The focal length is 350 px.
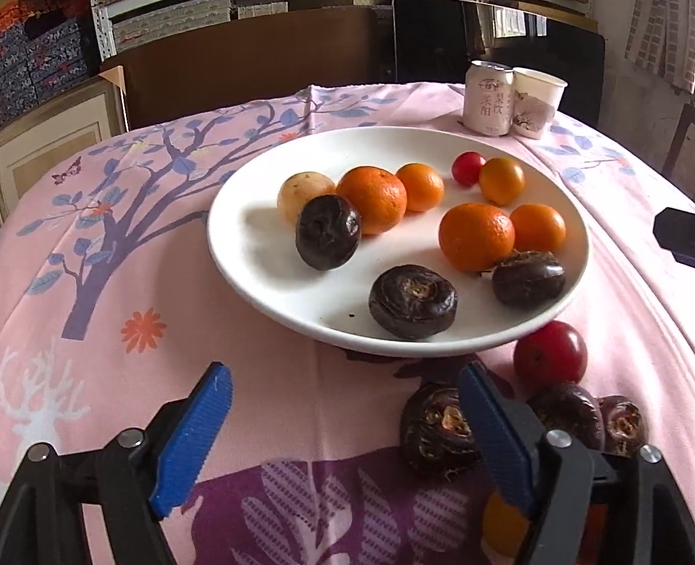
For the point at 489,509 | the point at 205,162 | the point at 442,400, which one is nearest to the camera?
the point at 489,509

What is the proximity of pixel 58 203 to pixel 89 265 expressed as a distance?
19.0cm

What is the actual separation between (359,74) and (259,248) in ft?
3.264

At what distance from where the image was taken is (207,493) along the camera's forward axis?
12.5 centimetres

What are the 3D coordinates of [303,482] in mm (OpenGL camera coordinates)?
(-18, -85, -132)

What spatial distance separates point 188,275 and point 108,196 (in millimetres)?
208

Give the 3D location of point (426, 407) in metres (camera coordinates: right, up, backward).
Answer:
(0.032, -0.051, -0.134)

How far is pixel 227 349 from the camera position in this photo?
0.179 meters

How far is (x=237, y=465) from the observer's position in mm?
136

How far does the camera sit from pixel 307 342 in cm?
18.2

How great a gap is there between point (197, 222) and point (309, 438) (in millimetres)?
196

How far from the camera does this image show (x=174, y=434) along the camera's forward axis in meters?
0.072

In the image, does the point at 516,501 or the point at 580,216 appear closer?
the point at 516,501

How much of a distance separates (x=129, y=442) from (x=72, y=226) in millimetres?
330

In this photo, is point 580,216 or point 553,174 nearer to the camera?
point 580,216

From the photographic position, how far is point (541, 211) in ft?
0.638

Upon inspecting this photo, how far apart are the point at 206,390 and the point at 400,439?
0.280 feet

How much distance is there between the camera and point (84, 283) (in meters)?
0.218

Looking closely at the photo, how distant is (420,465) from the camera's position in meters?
0.122

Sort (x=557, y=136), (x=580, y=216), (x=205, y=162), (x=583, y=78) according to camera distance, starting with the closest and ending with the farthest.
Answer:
(x=580, y=216) < (x=205, y=162) < (x=557, y=136) < (x=583, y=78)

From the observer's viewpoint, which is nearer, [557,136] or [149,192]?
[149,192]

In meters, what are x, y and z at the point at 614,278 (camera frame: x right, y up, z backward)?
(0.198, 0.002, -0.206)

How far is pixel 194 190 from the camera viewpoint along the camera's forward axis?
301 mm
